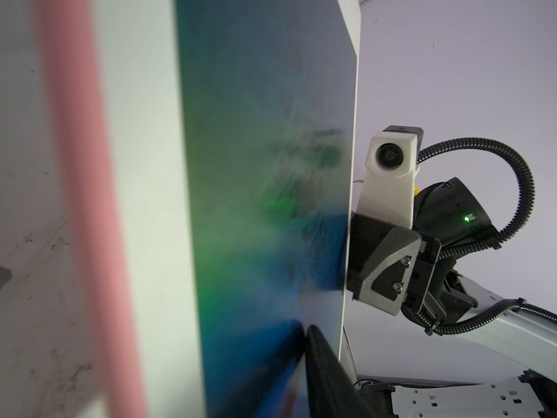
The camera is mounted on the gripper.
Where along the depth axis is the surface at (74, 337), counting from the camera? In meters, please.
0.152 metres.
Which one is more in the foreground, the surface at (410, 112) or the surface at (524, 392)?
The surface at (524, 392).
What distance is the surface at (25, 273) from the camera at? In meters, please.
0.137 metres.
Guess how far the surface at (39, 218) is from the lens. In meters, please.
0.148 metres.
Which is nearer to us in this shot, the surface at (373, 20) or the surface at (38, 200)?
The surface at (38, 200).
